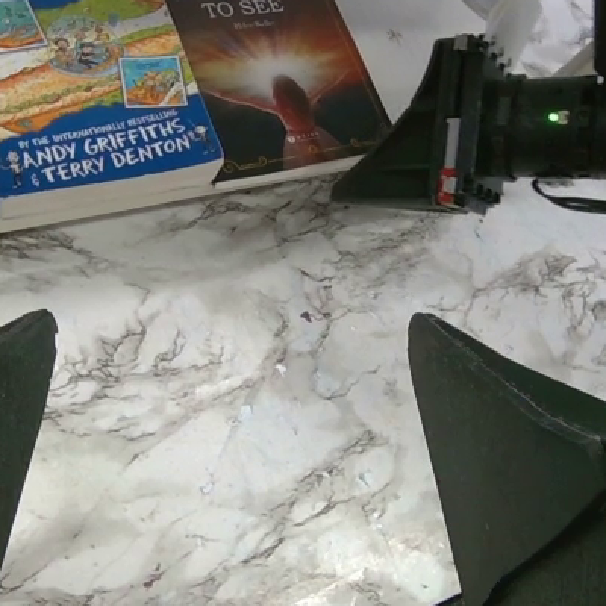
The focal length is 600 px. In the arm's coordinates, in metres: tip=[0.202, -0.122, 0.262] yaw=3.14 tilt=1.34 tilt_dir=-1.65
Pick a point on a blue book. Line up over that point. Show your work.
Blue book: pixel (93, 108)
Going straight down, the gripper lands at: (120, 455)
Offset right in the image ~ -0.043 m
Offset up in the image ~ 0.184 m
Image right, in the arm's axes = (cos(yaw), sin(yaw)) = (cos(3.14), sin(3.14)) = (-1.000, 0.002)
Image up, in the arm's axes = (-sin(yaw), cos(yaw)) = (-0.002, -1.000)
Move = offset right * image right + offset up * image up = -0.043 * (-1.000, 0.002) + 0.184 * (-0.002, -1.000) = (0.043, -0.184) m
New position = tip + move = (0.202, -0.122) + (0.043, -0.184) = (0.245, -0.306) m
Distance to move = sqrt(0.043**2 + (-0.184)**2) = 0.189 m
Lined up before moving (within 0.02 m)? 0.189 >= 0.02, so no
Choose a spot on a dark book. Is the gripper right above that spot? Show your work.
Dark book: pixel (294, 108)
Going straight down, the gripper lands at: (120, 455)
Offset right in the image ~ 0.092 m
Offset up in the image ~ 0.228 m
Image right, in the arm's axes = (cos(yaw), sin(yaw)) = (cos(3.14), sin(3.14)) = (-1.000, 0.002)
Image up, in the arm's axes = (-sin(yaw), cos(yaw)) = (-0.002, -1.000)
Move = offset right * image right + offset up * image up = 0.092 * (-1.000, 0.002) + 0.228 * (-0.002, -1.000) = (-0.092, -0.228) m
New position = tip + move = (0.202, -0.122) + (-0.092, -0.228) = (0.110, -0.350) m
Distance to move = sqrt((-0.092)**2 + (-0.228)**2) = 0.246 m
Lined up (within 0.02 m)? 0.246 >= 0.02, so no
